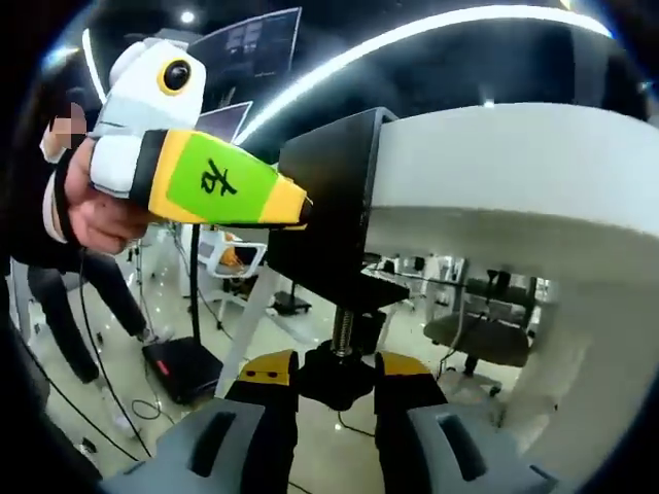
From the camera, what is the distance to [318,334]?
4.957 ft

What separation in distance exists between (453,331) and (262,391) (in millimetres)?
899

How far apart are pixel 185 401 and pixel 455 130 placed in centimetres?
97.4

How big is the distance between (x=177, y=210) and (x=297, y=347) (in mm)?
1392

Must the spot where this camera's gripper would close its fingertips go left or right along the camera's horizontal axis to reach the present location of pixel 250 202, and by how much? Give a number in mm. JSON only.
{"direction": "left", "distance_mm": 34}

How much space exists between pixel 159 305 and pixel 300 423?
1.416 metres

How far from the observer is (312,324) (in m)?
1.690

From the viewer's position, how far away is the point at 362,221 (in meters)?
0.050

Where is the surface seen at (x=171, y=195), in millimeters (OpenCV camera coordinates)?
(-46, -14, 45)

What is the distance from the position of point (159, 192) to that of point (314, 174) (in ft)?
0.156

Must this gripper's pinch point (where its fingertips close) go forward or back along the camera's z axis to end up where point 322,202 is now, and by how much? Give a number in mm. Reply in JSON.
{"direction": "back", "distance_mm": 68}

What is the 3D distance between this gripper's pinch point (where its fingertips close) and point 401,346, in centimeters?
158.6

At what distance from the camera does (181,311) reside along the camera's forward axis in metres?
1.283

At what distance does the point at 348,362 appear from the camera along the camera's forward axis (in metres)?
0.090

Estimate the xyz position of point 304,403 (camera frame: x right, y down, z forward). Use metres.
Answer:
(-0.150, 0.673, 0.750)

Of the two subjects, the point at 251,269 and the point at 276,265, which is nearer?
the point at 276,265

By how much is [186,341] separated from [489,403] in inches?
63.87

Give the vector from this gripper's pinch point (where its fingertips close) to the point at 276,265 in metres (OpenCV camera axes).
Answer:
(-0.036, -0.049, -0.046)

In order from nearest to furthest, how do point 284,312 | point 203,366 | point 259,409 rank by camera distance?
point 259,409, point 203,366, point 284,312

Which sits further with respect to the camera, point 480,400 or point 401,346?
point 401,346

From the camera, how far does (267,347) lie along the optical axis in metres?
1.182

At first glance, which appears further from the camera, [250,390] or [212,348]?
[212,348]

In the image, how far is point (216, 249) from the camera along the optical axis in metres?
1.218

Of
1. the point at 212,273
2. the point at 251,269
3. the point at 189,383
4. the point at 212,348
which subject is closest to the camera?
the point at 189,383

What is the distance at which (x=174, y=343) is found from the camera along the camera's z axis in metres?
0.798

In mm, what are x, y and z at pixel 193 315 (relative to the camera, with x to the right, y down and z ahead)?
(-630, 293, 751)

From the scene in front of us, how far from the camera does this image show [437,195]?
4.0 cm
